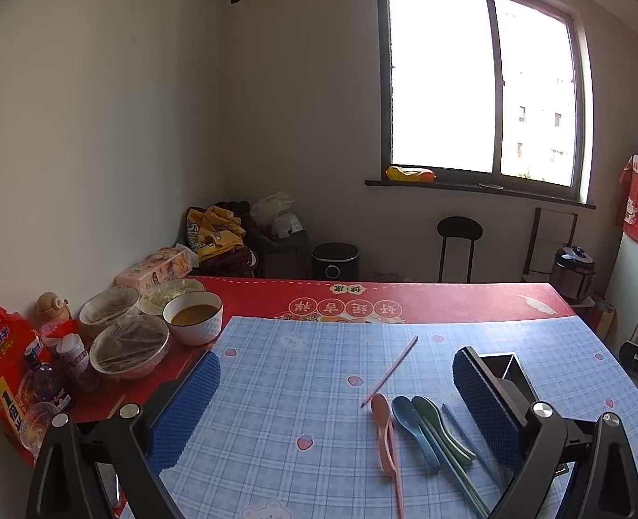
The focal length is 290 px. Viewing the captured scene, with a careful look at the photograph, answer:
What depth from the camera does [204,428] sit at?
1.284 feet

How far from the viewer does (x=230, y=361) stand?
549 mm

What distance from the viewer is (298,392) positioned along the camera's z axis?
473 millimetres

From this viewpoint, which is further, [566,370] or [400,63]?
[400,63]

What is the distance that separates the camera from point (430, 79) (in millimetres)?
1278

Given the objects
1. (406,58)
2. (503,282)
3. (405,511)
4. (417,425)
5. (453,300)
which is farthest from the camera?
(503,282)

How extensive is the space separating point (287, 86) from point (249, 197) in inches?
24.65

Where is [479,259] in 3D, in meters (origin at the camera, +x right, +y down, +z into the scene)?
(0.916, -0.007, 1.475)

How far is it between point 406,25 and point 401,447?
5.954ft

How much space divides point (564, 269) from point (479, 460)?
1331 millimetres

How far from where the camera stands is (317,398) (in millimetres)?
458

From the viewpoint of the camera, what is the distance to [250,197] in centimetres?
150.1

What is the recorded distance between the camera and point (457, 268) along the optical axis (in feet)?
4.835

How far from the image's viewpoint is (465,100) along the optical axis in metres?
1.289

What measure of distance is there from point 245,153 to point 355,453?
1429 mm

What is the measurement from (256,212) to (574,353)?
1.325 meters

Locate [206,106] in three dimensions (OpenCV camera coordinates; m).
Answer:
(-0.552, -0.740, 1.184)

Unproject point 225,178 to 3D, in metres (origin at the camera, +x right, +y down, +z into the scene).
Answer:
(-0.510, -0.439, 1.477)

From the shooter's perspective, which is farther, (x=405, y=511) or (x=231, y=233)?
(x=231, y=233)

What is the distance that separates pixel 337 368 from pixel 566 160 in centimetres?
196.9

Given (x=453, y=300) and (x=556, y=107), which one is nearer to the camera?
(x=453, y=300)

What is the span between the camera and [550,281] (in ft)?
4.011

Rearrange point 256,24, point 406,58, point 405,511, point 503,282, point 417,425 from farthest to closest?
point 503,282, point 406,58, point 256,24, point 417,425, point 405,511
